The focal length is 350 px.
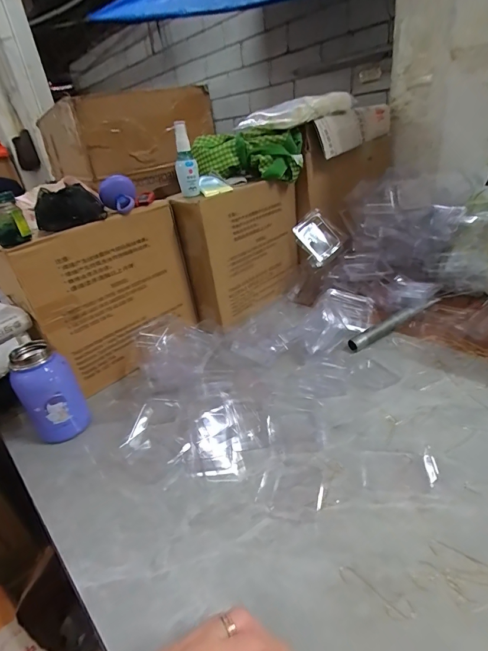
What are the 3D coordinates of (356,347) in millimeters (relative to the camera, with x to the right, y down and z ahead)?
(197, 38, 619)

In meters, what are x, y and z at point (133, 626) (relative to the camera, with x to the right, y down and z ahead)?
(-0.098, 0.267, 0.314)

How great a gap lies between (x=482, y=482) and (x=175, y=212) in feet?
2.015

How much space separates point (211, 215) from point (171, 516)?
0.472m

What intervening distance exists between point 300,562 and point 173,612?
0.124 meters

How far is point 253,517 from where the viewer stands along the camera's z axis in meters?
0.386

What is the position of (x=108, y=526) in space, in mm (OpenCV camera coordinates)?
(-153, 227, 400)

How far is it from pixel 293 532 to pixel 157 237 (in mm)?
517

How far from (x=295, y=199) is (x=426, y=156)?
38.0cm

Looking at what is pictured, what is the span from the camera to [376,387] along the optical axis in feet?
1.764

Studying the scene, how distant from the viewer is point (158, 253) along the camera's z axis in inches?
26.16

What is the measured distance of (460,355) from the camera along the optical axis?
59.6 cm

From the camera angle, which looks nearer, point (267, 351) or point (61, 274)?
point (61, 274)

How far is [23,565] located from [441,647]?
2.437ft

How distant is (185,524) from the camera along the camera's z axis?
0.391 metres

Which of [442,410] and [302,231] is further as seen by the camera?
[302,231]

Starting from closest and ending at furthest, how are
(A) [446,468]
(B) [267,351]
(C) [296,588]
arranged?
(C) [296,588] → (A) [446,468] → (B) [267,351]

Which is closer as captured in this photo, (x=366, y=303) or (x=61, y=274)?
(x=61, y=274)

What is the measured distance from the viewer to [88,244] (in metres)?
0.554

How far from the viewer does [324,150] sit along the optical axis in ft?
2.385

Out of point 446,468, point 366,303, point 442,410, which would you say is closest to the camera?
point 446,468

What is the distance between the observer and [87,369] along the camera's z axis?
1.984ft

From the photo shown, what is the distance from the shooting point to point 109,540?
0.385m
